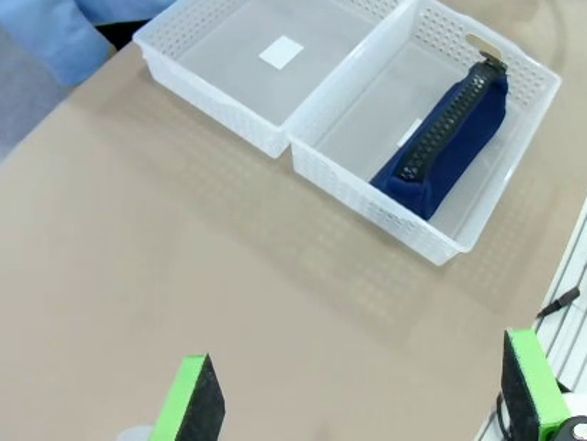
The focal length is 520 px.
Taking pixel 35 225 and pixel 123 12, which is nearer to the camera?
pixel 35 225

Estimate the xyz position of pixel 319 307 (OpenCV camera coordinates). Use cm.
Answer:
(2.6, 8.6, 51.0)

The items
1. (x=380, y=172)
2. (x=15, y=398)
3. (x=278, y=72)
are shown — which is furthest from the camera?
(x=278, y=72)

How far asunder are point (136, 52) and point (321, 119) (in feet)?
0.873

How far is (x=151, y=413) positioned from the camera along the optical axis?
0.456 m

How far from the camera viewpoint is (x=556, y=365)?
63.0cm

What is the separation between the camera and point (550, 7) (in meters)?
0.736

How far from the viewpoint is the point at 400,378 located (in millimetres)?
484

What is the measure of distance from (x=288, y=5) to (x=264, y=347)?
1.515 ft

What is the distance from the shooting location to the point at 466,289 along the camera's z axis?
526 millimetres

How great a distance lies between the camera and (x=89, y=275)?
507mm

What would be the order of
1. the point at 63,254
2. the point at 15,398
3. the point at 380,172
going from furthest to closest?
the point at 380,172 → the point at 63,254 → the point at 15,398

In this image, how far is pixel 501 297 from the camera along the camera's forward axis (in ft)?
1.723

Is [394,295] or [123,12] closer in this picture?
[394,295]

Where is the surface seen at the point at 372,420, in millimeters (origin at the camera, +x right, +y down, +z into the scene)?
(74, 190, 466)

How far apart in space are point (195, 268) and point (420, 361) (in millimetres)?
243

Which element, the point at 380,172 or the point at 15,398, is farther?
the point at 380,172

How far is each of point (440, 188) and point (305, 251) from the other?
16.3 centimetres

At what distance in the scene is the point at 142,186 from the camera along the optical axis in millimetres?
551

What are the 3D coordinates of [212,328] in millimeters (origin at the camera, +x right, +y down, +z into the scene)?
(-79, 105, 494)

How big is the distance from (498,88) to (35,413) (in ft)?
2.016

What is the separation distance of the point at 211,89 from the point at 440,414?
1.317 ft

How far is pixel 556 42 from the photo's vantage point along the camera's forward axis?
700mm
